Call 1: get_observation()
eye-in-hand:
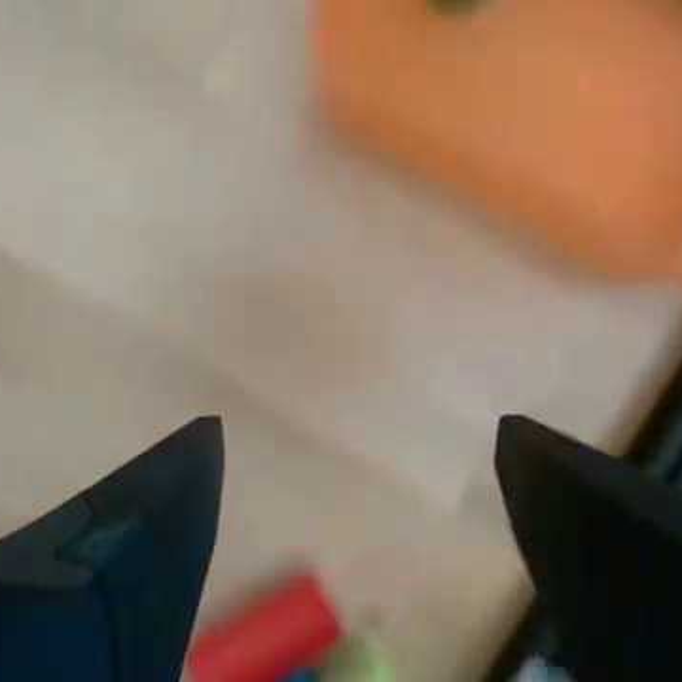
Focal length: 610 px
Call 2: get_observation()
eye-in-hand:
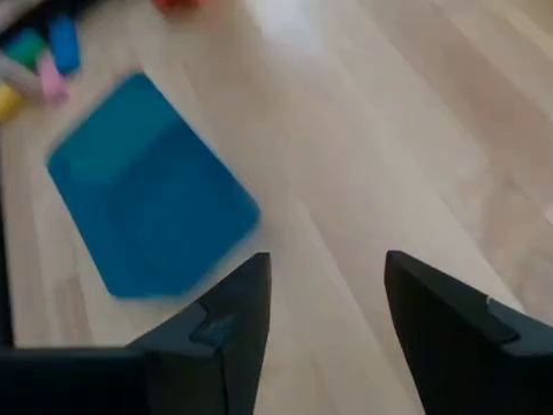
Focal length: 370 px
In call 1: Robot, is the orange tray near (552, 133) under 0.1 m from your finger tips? no
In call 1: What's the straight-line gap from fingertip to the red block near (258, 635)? It measures 0.160 m.
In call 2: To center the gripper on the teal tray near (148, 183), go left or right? My answer: left.
